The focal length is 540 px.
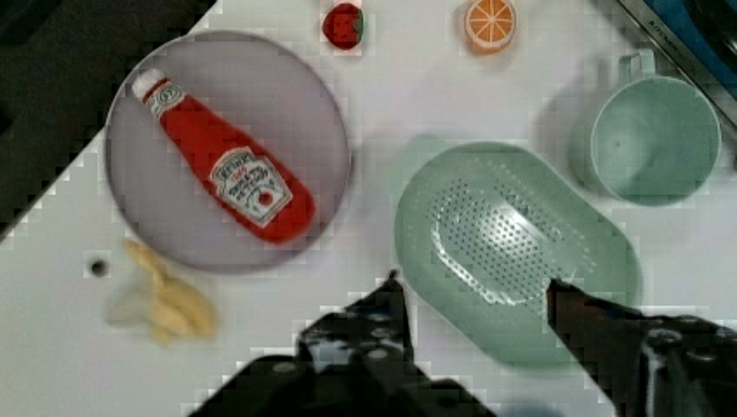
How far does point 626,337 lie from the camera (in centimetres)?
13.2

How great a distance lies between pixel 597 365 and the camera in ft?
0.50

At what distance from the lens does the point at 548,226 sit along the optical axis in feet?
1.78

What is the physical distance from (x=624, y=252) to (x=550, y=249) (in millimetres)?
69

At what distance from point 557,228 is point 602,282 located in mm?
67

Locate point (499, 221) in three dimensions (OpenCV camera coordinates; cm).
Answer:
(12.6, 1.9, 54.9)

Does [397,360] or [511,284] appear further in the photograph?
[511,284]

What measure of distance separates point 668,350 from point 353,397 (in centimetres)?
6.9

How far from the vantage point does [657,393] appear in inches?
4.70

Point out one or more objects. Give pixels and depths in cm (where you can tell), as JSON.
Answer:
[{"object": "bare white table", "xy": [435, 96]}, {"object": "strainer", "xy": [511, 249], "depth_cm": 54.9}]

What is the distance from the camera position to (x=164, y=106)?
53.4 centimetres

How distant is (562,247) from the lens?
54.4 centimetres

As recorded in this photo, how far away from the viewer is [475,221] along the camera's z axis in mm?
549

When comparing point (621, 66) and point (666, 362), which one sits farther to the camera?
point (621, 66)

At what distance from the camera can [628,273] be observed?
520 millimetres

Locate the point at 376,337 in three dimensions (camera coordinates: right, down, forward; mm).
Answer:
(0, 30, 118)

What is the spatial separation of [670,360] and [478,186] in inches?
17.22
